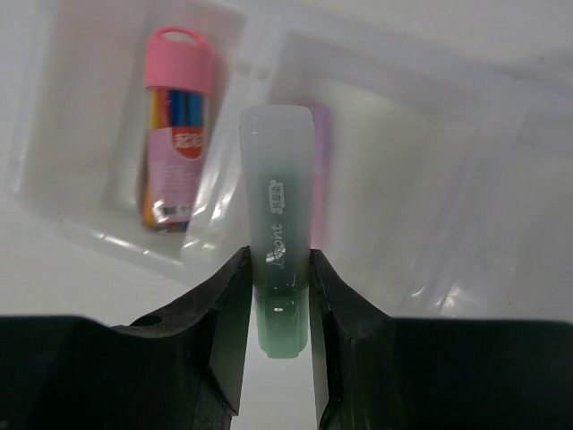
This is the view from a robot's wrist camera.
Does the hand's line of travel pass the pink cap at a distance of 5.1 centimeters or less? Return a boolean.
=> False
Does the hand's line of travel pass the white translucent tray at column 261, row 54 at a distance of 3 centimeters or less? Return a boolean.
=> False
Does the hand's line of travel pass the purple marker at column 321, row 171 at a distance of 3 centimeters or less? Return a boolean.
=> False
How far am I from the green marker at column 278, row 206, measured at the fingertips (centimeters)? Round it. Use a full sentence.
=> From the fingertips, the distance to the green marker at column 278, row 206 comes to 3 centimeters.
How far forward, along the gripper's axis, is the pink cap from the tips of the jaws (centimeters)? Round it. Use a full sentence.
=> The approach depth from the fingertips to the pink cap is about 13 centimeters.
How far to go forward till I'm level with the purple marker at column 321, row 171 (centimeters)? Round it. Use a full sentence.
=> The purple marker at column 321, row 171 lies ahead of the gripper tips, along the gripper axis, by 10 centimeters.
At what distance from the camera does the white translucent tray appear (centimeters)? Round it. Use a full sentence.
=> The picture puts the white translucent tray at a depth of 18 centimeters.
